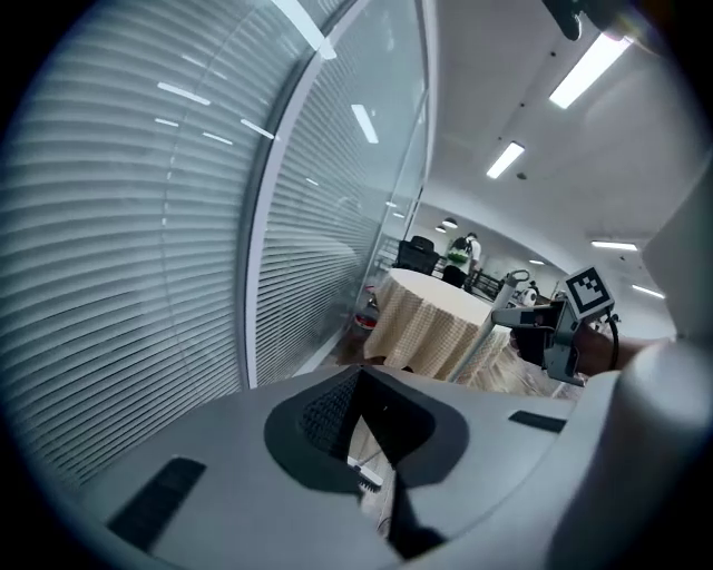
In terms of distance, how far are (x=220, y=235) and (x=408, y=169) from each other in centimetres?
162.3

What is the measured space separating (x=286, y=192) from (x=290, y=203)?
3.3cm

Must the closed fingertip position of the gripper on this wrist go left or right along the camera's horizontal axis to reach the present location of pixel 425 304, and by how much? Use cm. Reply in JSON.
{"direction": "right", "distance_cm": 33.5}

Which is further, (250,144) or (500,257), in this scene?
(500,257)

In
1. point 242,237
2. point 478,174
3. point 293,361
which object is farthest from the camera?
point 478,174

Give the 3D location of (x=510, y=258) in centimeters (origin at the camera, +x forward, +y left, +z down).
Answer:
(369.9, -416.1, -64.3)

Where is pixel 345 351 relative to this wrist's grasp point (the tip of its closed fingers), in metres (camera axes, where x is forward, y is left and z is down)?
(1.256, 0.121, 0.533)

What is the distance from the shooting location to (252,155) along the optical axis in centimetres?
24.5

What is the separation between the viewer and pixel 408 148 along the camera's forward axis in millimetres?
1089

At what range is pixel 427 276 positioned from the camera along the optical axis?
1.57 metres

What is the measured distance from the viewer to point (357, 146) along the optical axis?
1.754 feet

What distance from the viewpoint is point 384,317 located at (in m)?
1.05

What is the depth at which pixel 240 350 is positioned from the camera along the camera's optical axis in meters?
0.41

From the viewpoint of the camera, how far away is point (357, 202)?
29.60 inches

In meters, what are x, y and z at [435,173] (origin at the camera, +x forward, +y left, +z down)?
(3.384, -1.787, -2.582)

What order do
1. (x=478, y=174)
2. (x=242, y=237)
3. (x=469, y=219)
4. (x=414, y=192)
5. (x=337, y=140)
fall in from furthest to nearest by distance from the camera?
(x=469, y=219)
(x=478, y=174)
(x=414, y=192)
(x=337, y=140)
(x=242, y=237)

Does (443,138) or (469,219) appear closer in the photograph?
(443,138)

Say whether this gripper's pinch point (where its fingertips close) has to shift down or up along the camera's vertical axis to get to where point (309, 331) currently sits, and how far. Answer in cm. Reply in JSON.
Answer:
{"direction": "down", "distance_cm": 21.1}

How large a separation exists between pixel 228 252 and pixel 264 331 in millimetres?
318

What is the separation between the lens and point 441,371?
847 mm

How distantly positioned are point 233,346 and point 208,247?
0.29 meters

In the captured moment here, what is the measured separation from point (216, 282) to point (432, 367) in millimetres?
997

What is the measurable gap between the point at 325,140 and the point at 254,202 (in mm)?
289

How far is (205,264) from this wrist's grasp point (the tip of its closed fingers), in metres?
0.34

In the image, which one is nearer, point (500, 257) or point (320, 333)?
point (320, 333)

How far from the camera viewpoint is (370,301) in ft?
5.49

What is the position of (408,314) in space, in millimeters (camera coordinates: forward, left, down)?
(922, -276, 183)
